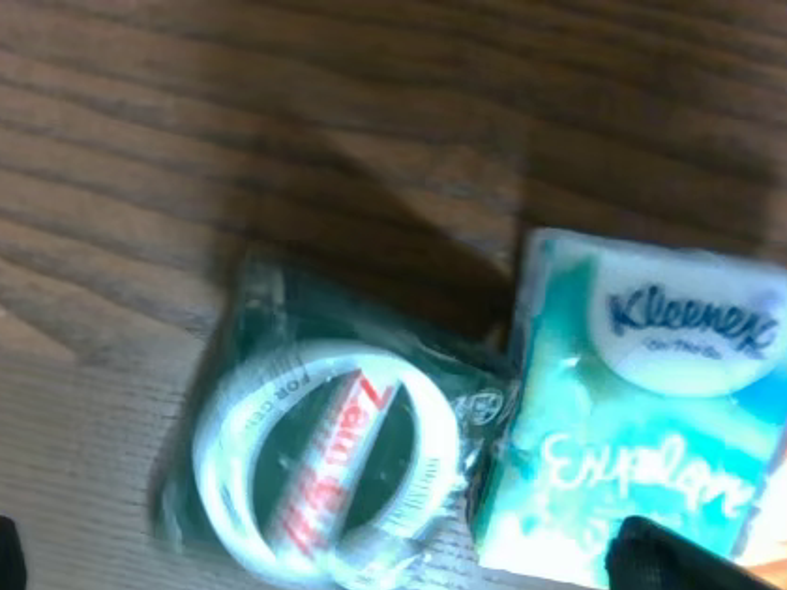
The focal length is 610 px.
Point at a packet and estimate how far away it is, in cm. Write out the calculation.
Location: (666, 338)
Edge pixels: (522, 391), (776, 449)
Apparent size = sqrt((776 - 522)**2 + (449 - 391)**2) = 261 px
True size ~ 5.0 cm
Distance from the camera = focal length * true size / apparent size = 610 * 5.0 / 261 = 11.7 cm
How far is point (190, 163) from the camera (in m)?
0.147
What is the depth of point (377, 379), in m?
0.120
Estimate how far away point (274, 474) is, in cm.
12.6
